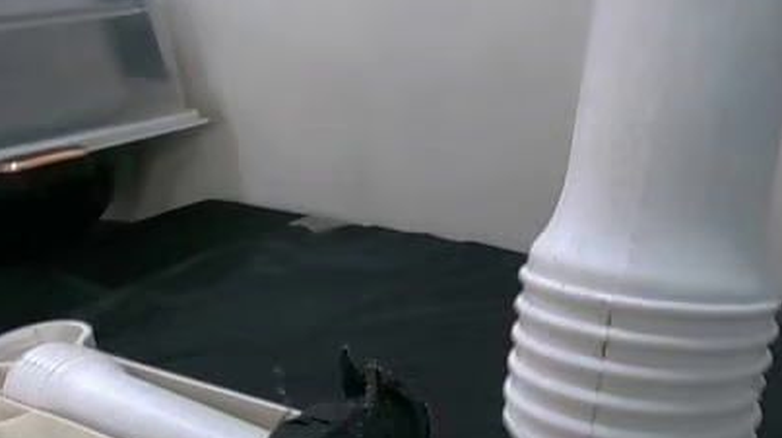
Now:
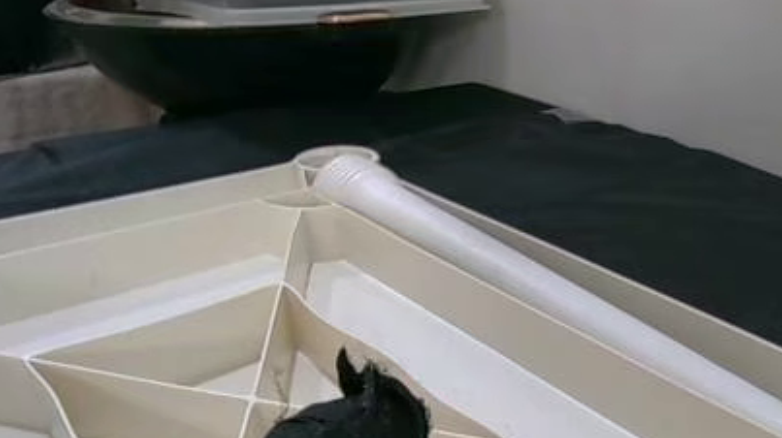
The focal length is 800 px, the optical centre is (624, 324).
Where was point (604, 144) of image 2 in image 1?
[361, 253]
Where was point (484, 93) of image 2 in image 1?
[221, 213]
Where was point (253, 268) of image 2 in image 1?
out of view
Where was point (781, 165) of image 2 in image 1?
hidden
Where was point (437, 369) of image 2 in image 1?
out of view
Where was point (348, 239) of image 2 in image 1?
out of view
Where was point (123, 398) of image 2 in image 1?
out of view
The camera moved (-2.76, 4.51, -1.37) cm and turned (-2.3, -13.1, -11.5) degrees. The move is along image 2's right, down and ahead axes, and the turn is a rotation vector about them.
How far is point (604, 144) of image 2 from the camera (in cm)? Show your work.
Match in image 1: (361, 253)
Lens distortion: small
With the camera's turn undone = (361, 253) rotated by (2.3, 13.1, 11.5) degrees = (572, 193)
Shift in y = 193 - 144 = 49 px
Pixels from centre = 193 - 324 = -131 px
Depth = (focal length · move down - pixels from centre · move ahead) / shift = (800 · 4.51 - (-131) · (-1.37)) / 49 = (3608 - 179.47) / 49 = 3428.53 / 49 = 70.0 cm
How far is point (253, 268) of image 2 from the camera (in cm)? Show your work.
Match in image 1: out of view, so can't triangulate
Estimated depth ≈ 44.4 cm
